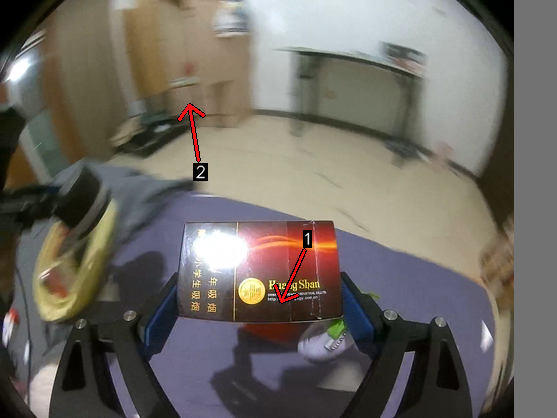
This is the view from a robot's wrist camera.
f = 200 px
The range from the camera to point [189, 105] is one hundred fifty-nine centimetres.
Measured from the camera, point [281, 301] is nine centimetres away.
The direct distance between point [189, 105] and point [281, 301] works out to two hundred centimetres.
